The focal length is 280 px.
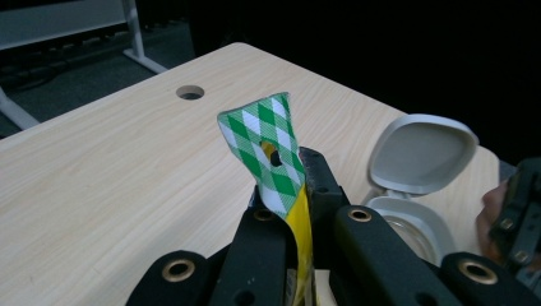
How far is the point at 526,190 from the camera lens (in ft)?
0.635

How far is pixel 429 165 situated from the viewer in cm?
24.3

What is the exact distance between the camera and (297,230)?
72 millimetres

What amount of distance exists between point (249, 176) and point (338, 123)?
209 millimetres

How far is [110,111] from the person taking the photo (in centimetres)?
43.0

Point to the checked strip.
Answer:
[268,153]

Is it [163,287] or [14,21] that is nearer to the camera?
[163,287]

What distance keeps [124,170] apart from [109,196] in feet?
0.140

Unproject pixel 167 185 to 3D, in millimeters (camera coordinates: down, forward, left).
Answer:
(41, 347, 129)

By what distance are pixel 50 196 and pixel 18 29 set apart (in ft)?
4.667

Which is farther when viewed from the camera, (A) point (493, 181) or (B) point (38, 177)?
(A) point (493, 181)

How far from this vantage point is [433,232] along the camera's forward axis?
9.64 inches

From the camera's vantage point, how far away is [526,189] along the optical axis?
0.194 m

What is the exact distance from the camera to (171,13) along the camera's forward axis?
2237mm

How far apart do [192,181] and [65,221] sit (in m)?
0.139

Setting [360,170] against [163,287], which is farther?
[360,170]

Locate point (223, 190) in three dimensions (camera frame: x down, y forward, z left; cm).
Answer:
(4.8, 35.4, 6.0)

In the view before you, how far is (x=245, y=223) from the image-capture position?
2.81 inches
